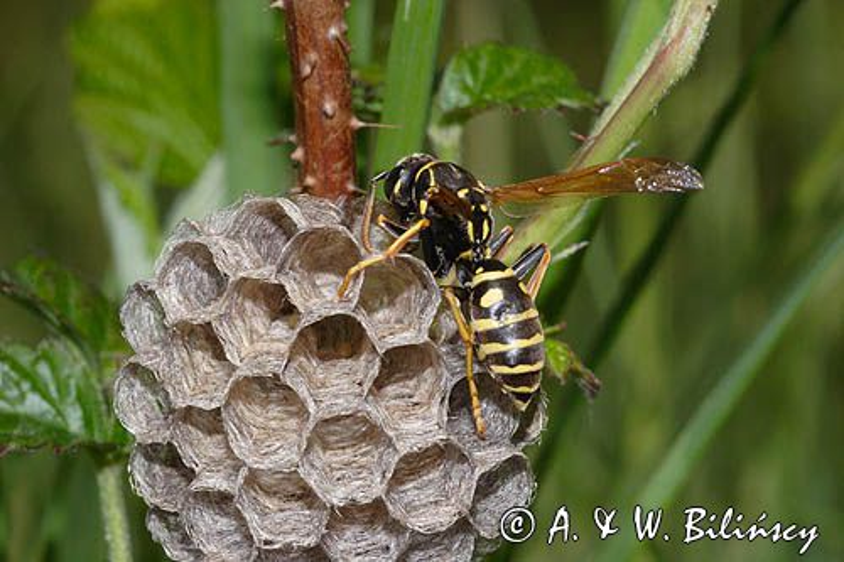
* **the green leaf located at (507, 83) depth from viewpoint:** 12cm
* **the paper wasp located at (476, 252) depth from viewpoint:** 12cm
* **the surface at (416, 416) depth estimate:** 11cm
